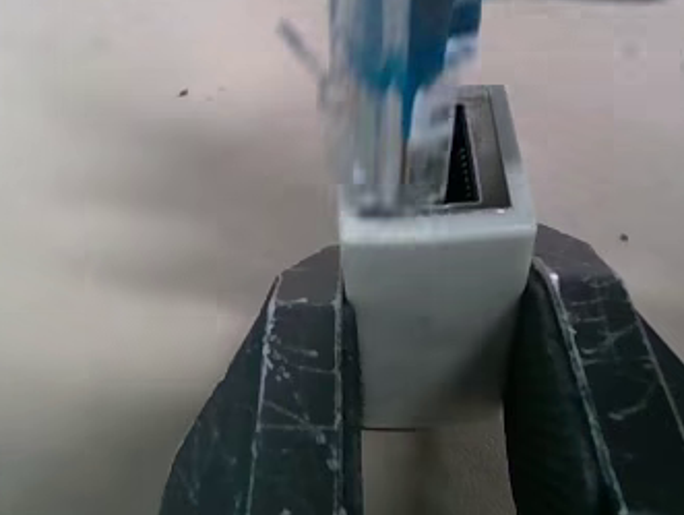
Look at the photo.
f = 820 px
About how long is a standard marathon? A standard marathon is about 42.2 kilometres long.
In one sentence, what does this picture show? Two dark gripper fingers hold a small whitish block with an opening in its top, while a blurry clear and blue item sits at the opening.
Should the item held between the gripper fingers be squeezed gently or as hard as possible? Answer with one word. Gently
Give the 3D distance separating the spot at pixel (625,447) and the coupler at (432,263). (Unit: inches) Roughly 0.9 inches.
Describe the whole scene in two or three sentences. A pale, boxy piece with a dark slot in its top is held between two scratched black fingers. A blurred see-through and blue part is above it, covering some of the slot. The background is a plain light surface with a few dark specks.
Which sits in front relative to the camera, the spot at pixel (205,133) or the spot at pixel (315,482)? The spot at pixel (315,482).
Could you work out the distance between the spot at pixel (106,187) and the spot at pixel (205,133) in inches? Roughly 0.7 inches.
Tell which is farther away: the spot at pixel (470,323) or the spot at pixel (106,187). The spot at pixel (106,187).
